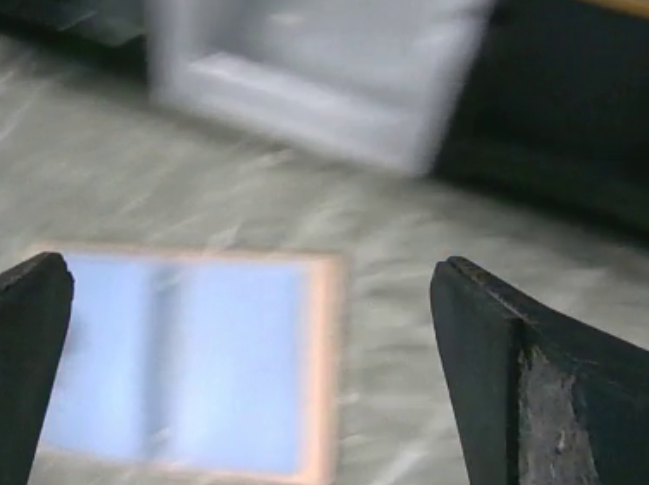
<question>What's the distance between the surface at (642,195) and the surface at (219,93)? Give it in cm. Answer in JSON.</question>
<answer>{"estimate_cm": 17.7}</answer>
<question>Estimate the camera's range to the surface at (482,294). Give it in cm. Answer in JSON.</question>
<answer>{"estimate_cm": 12.0}</answer>
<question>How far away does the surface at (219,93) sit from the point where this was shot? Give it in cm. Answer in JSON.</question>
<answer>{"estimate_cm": 29.3}</answer>
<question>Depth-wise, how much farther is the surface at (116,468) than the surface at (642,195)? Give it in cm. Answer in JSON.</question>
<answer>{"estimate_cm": 6.1}</answer>
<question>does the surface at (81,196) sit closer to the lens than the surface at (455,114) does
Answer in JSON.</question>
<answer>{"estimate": false}</answer>
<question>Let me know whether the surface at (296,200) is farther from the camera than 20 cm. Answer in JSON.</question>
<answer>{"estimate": true}</answer>
